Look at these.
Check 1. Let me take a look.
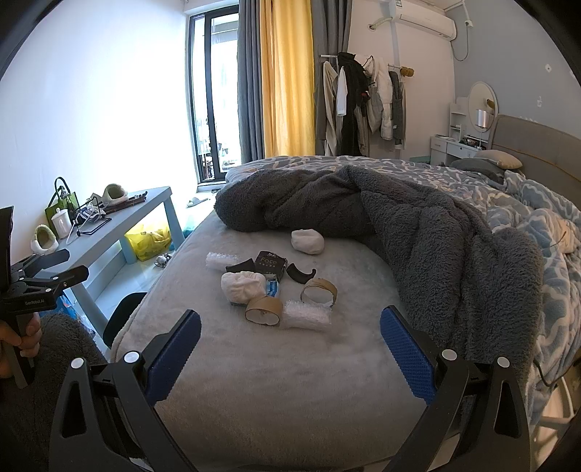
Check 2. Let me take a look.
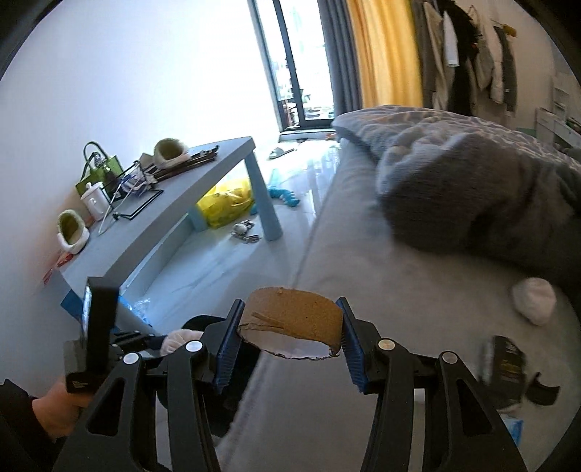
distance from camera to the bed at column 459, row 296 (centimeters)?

18.6 centimeters

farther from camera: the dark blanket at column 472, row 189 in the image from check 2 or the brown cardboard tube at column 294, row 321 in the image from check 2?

the dark blanket

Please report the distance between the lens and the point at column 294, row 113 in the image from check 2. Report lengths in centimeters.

203.3 centimeters

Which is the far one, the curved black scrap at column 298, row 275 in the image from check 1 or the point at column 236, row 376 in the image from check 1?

the curved black scrap at column 298, row 275 in the image from check 1

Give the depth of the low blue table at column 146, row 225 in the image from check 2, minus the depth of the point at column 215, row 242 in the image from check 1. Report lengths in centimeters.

-9.1 centimeters

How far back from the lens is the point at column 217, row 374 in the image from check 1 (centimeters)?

22.2 centimeters

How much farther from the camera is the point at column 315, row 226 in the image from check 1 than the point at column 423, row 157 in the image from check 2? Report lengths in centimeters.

30.8 centimeters

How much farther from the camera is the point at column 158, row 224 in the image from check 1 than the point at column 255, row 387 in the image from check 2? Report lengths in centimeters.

116.7 centimeters

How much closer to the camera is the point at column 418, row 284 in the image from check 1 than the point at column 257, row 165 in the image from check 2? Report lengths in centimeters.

52.5 centimeters

